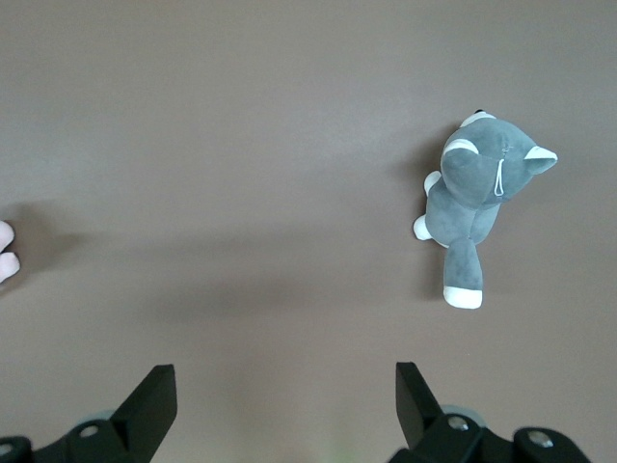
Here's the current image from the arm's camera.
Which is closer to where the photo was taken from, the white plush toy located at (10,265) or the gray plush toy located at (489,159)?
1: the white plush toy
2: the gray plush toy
2
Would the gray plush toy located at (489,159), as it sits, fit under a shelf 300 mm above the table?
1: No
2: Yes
2
